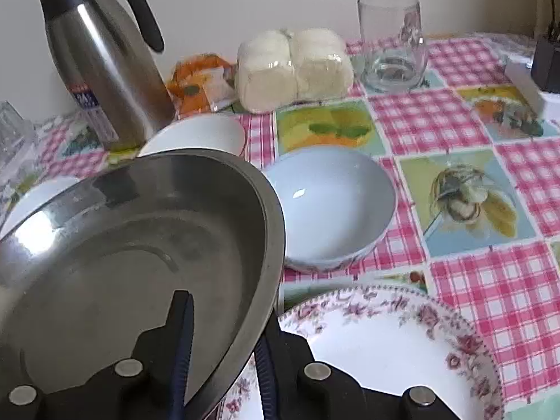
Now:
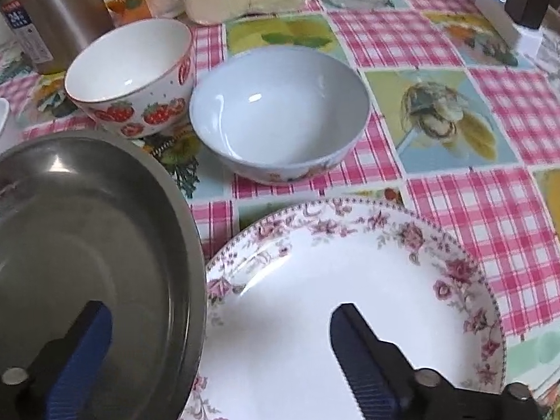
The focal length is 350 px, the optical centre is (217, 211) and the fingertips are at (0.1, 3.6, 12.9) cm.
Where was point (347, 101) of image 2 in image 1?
[378, 198]
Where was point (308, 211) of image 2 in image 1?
[340, 297]
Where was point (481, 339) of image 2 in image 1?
[484, 403]
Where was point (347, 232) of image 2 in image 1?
[373, 313]
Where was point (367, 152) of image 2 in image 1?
[398, 239]
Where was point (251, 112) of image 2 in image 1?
[297, 207]
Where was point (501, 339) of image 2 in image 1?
[501, 402]
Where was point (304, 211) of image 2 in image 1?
[337, 297]
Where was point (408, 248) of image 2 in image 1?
[425, 325]
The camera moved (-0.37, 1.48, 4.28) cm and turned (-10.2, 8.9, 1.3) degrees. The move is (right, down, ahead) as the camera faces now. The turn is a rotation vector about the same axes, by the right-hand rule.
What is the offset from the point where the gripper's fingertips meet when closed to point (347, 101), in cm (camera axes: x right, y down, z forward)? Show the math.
In image 1: (378, 198)
Lens distortion: too large to triangulate
Depth ≈ 21.4 cm
Right of the camera ≈ 8.7 cm
Down from the camera ≈ -7.3 cm
From the fingertips = (right, down, depth) - fingertips = (8.7, -7.3, 21.4) - (0.1, 3.6, 12.9) = (8.6, -10.9, 8.5) cm
Between the fingers? no
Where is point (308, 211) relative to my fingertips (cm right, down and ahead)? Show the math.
In image 1: (340, 297)
Lens distortion: too large to triangulate
Depth ≈ 19.2 cm
Right of the camera = (x - centre x) · depth / focal length = (308 - 217) · 19.2 / 350 = 5.0 cm
Down from the camera = (y - centre y) · depth / focal length = (211 - 211) · 19.2 / 350 = 0.0 cm
From the fingertips = (right, down, depth) - fingertips = (5.0, 0.0, 19.2) - (0.1, 3.6, 12.9) = (4.9, -3.6, 6.3) cm
Between the fingers? no
